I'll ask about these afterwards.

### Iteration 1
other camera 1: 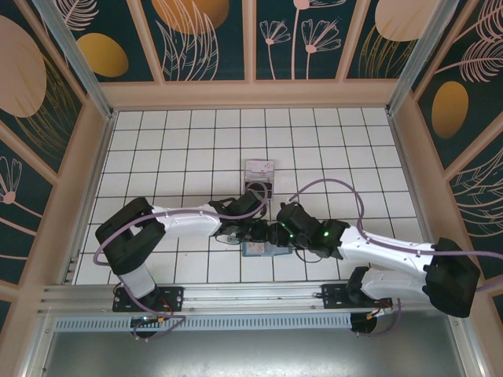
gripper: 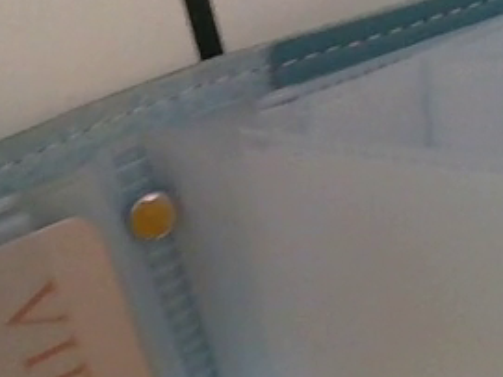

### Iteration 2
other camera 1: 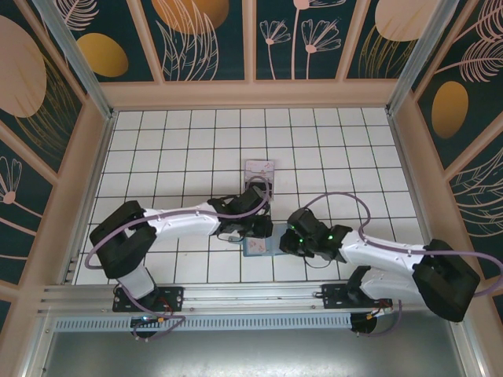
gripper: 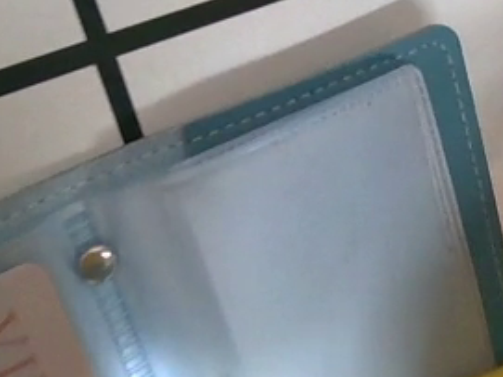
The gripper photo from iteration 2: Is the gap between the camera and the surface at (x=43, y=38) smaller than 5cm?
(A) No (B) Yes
(A) No

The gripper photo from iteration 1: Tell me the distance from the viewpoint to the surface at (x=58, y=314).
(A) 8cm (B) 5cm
(A) 8cm

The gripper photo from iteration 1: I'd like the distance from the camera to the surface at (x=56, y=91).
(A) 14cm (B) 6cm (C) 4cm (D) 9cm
(D) 9cm

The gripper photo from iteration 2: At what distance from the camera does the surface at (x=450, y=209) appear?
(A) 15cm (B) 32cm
(A) 15cm

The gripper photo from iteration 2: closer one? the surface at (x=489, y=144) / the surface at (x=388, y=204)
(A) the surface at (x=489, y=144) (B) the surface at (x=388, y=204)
(B) the surface at (x=388, y=204)

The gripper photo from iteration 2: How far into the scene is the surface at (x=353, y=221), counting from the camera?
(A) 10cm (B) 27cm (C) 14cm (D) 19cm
(C) 14cm

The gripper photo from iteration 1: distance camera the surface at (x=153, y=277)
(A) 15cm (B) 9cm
(B) 9cm

